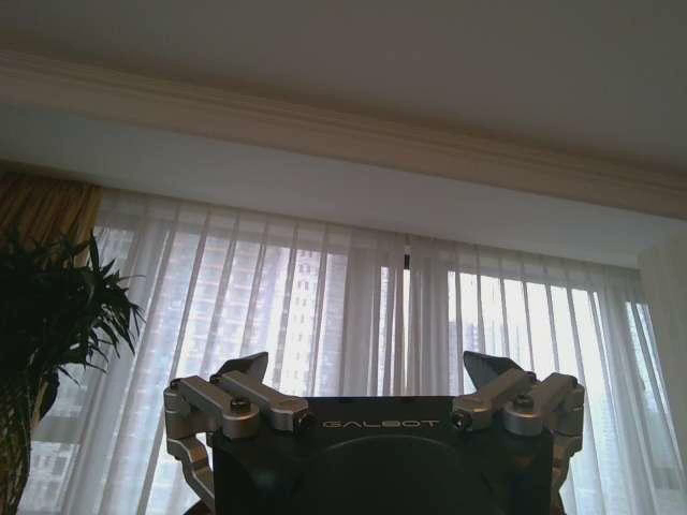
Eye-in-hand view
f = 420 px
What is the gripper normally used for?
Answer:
Grasping and holding objects
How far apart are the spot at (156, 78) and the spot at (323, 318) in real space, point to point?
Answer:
1.52 m
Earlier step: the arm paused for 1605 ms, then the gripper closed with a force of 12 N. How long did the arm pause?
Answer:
1605 ms
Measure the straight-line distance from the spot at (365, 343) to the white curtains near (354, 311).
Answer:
0.21 m
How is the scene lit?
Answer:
Daylight comes through the windows from behind, leaving the room and the foreground rather dark.
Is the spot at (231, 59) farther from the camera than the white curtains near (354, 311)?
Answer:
no
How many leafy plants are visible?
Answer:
One
